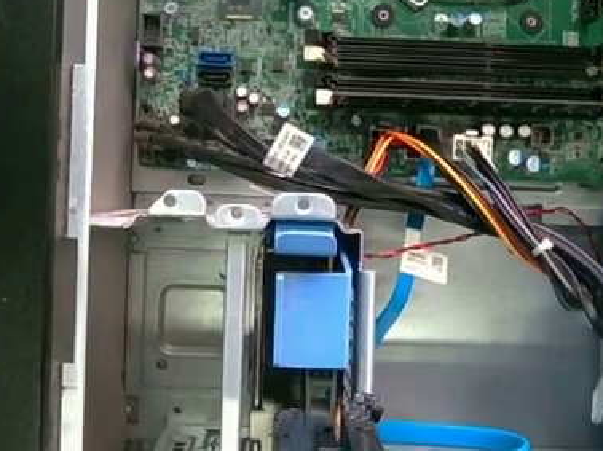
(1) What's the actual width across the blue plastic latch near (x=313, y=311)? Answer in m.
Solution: 0.021 m.
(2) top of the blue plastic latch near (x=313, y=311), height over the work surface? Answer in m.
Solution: 0.158 m.
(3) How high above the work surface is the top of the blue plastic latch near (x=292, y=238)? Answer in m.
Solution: 0.160 m.
